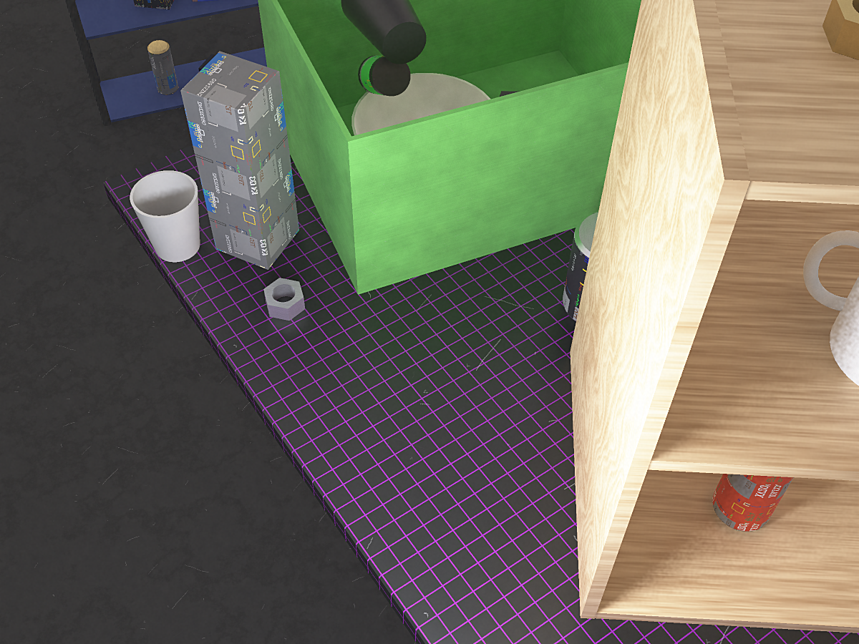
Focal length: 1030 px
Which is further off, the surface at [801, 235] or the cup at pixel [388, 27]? The cup at pixel [388, 27] is deeper.
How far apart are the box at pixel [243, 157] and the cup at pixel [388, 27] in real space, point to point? About 21cm, straight-line.
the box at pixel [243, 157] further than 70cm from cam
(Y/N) Y
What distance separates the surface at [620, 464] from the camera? It's 73cm away.
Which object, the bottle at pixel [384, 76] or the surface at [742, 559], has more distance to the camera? Looks like the bottle at pixel [384, 76].
